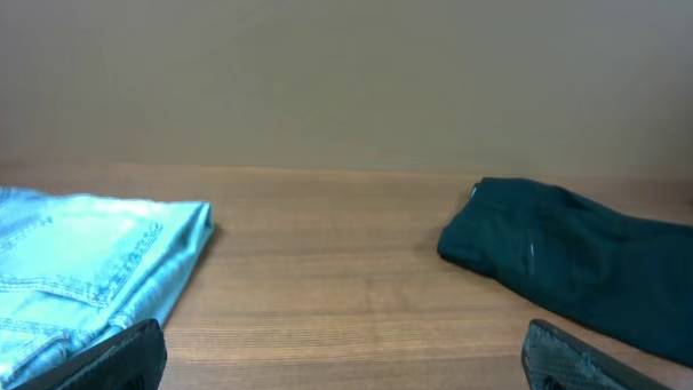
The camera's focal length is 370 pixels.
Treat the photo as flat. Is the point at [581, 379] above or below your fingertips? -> Below.
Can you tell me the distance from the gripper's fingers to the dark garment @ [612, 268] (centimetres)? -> 38.6 cm.
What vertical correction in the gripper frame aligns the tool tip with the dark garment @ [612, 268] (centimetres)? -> Down: 14.7 cm.
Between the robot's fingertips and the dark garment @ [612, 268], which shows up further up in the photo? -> The dark garment @ [612, 268].
